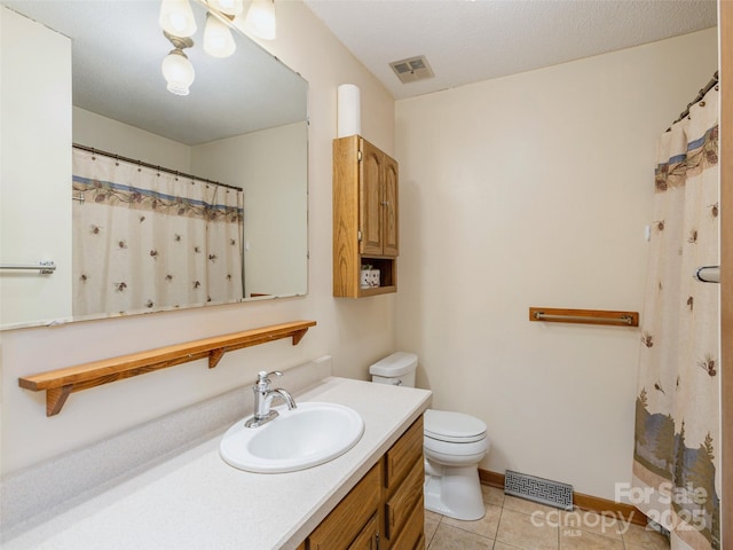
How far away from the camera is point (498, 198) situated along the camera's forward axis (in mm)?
2191

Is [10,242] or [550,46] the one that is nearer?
[10,242]

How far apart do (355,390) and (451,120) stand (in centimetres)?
174

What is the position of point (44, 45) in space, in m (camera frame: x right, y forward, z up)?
(-0.71, 0.82, 0.51)

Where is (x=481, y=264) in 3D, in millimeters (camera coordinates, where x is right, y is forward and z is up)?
(694, 2240, 66)

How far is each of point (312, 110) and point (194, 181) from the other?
735mm

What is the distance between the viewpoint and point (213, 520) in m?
0.73

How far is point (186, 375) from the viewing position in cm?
110

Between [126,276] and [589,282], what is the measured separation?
208 centimetres

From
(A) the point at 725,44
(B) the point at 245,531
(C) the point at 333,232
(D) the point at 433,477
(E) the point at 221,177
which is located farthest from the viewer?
(D) the point at 433,477

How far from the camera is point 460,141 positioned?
7.52 ft

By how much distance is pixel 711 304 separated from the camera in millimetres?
1230

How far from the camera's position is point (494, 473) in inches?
86.6

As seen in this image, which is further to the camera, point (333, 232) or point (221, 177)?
point (333, 232)

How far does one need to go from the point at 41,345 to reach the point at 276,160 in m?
0.96

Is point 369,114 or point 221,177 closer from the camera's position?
point 221,177

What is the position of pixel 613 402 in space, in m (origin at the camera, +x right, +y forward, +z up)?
(1.28, 1.93, -0.66)

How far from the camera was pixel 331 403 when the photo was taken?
1314mm

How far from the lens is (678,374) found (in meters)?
1.50

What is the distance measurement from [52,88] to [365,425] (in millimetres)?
1173

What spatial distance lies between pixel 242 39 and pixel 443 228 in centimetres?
149

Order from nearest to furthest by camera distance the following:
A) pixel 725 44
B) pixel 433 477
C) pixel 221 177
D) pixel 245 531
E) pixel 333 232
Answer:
pixel 725 44, pixel 245 531, pixel 221 177, pixel 333 232, pixel 433 477

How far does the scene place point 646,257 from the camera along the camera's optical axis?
1.87 metres
